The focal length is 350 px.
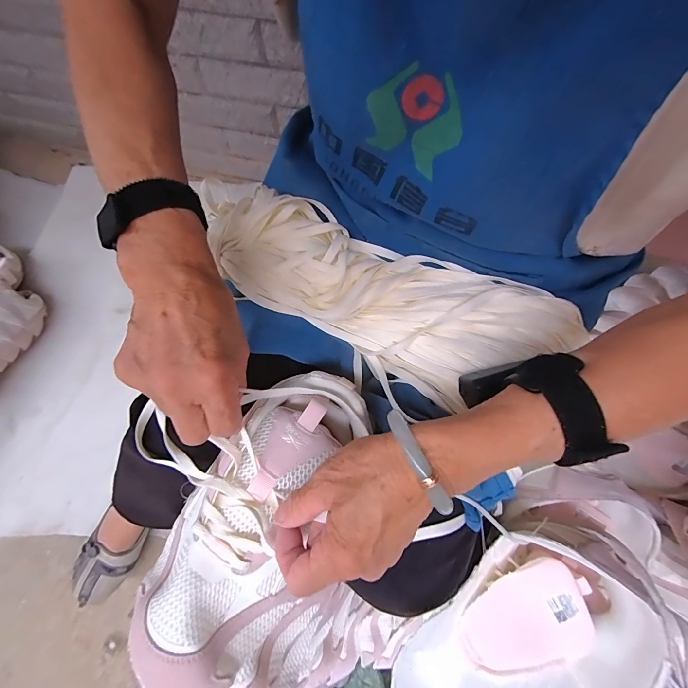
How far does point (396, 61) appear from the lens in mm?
203

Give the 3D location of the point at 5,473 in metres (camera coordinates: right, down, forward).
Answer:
(-0.644, 0.246, 0.668)

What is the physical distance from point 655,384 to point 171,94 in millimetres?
357

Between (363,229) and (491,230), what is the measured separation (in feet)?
0.385

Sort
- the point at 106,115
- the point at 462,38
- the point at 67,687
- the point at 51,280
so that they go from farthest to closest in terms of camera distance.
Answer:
the point at 51,280
the point at 67,687
the point at 106,115
the point at 462,38

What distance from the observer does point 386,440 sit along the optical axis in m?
0.205

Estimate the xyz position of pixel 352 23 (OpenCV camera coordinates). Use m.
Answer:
(0.004, -0.176, 0.193)

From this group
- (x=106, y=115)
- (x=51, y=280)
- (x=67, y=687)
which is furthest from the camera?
(x=51, y=280)

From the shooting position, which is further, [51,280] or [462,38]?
[51,280]

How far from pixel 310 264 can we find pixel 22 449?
76.7 cm

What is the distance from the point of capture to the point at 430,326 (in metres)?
0.302

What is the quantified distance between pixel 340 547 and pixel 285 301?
0.196 meters

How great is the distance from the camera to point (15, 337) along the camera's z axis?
68.7 cm

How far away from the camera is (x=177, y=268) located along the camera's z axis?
0.213 metres

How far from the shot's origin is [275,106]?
64.0 cm

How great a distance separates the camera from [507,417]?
0.194 metres

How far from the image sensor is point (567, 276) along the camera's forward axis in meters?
0.310

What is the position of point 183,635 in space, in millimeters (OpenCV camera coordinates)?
(-102, 185, 223)

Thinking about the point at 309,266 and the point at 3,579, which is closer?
the point at 309,266

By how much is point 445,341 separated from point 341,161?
6.79 inches

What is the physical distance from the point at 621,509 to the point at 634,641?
13.9 centimetres

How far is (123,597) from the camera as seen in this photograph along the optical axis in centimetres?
62.4

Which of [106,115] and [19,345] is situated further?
[19,345]
